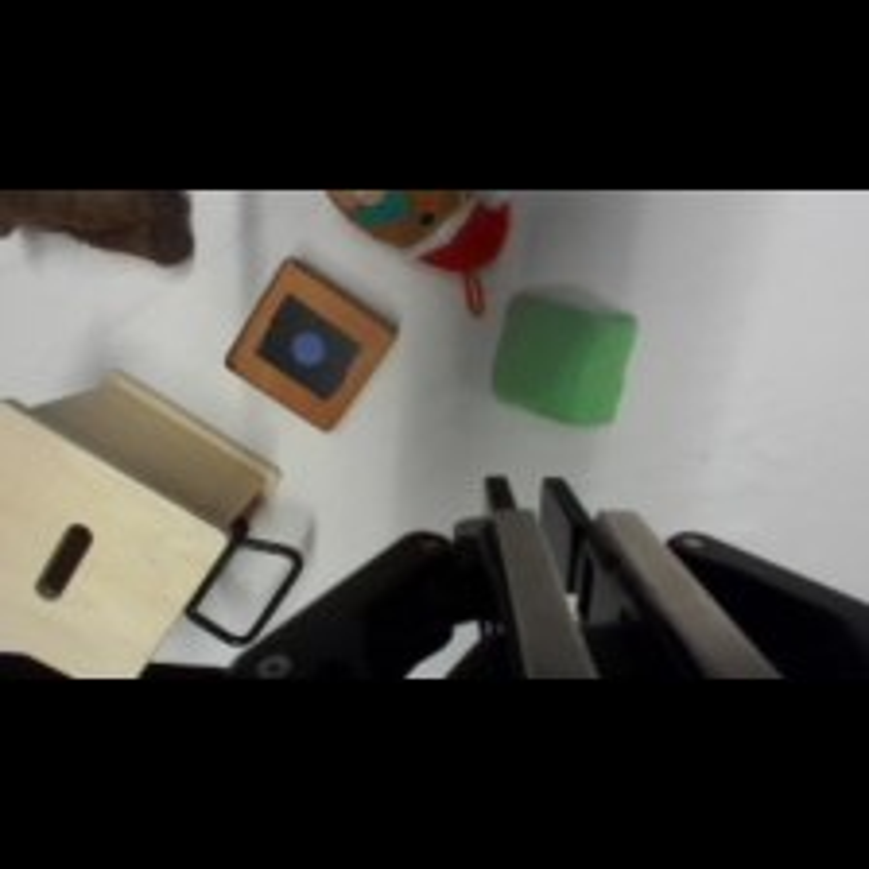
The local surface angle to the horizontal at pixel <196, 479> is 87 deg.
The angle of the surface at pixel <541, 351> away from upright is 61 deg.
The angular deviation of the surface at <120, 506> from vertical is 89 deg.
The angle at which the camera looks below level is 74 deg.
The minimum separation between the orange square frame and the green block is 3 inches.
